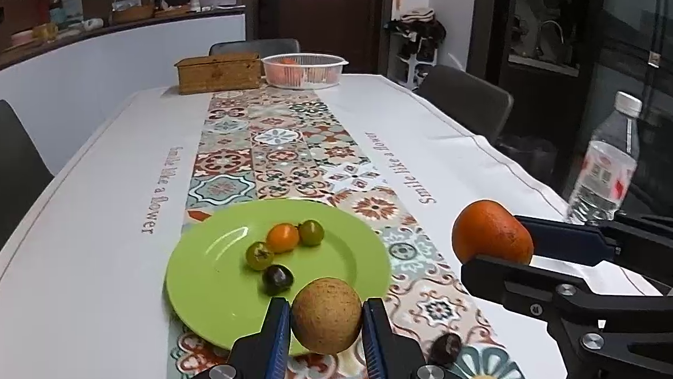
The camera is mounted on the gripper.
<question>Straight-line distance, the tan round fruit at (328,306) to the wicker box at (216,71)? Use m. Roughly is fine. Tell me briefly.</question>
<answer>Best guess: 1.00 metres.</answer>
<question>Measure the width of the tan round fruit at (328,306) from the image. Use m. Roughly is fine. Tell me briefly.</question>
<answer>Around 0.02 metres across.</answer>
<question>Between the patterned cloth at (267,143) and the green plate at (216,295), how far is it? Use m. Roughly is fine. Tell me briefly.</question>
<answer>The distance is about 0.38 metres.</answer>
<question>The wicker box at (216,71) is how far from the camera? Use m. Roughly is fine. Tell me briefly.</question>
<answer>Maybe 0.94 metres.</answer>
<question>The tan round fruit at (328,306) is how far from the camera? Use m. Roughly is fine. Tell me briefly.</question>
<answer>0.12 metres, roughly.</answer>
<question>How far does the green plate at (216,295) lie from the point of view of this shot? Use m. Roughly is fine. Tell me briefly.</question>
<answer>0.31 metres.</answer>
